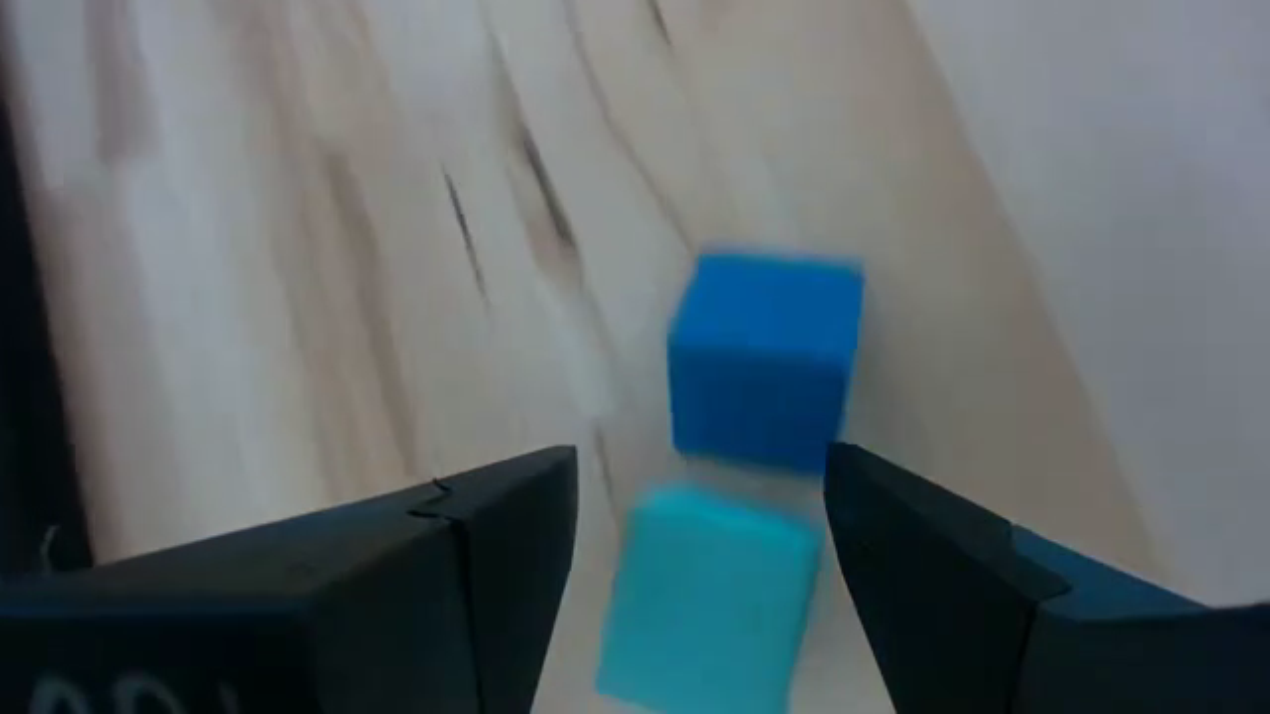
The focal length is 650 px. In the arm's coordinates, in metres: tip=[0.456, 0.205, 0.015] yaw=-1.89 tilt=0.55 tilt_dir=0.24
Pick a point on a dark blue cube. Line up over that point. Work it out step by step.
Dark blue cube: at (764, 357)
Spot straight below the gripper: (718, 470)
Error right in the picture ≈ 0.012 m
Error up in the picture ≈ 0.019 m
Picture right, in the arm's axes = (cos(yaw), sin(yaw)) = (cos(-1.89), sin(-1.89)) = (-0.314, -0.949)
Picture up, in the arm's axes = (-sin(yaw), cos(yaw)) = (0.949, -0.314)
Move = error right × picture right + error up × picture up = 0.012 × (-0.314, -0.949) + 0.019 × (0.949, -0.314) = (0.014, -0.017) m
Goal = tip + move = (0.456, 0.205) + (0.014, -0.017) = (0.470, 0.188) m
Length of the move = √(0.014² + (-0.017)²) = 0.022 m
Lined up to begin with (within 0.02 m)? 0.022 ≥ 0.02, so no
